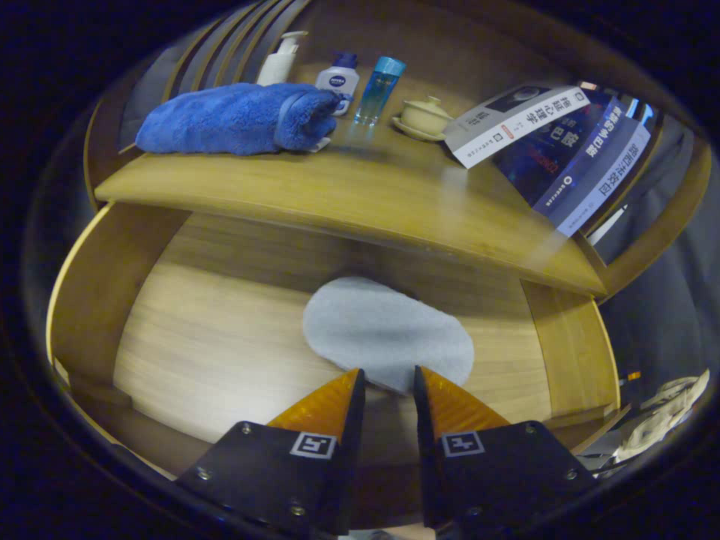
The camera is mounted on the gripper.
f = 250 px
Can you tell how far the spot at (548, 139) is from the camera? -> 22.4 centimetres
Can you tell how far the spot at (326, 213) is from the camera? -> 13.6 centimetres
Can you tell how far the spot at (291, 327) is from the camera? -> 20.4 centimetres
Can you tell how far the spot at (444, 399) is from the camera? -> 9.7 centimetres
